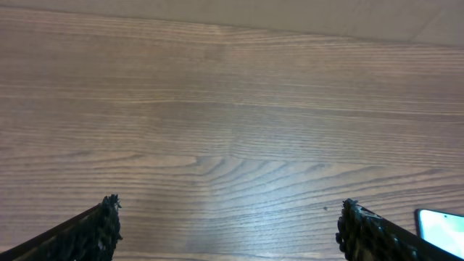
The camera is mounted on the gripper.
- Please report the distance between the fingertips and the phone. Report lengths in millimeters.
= 374
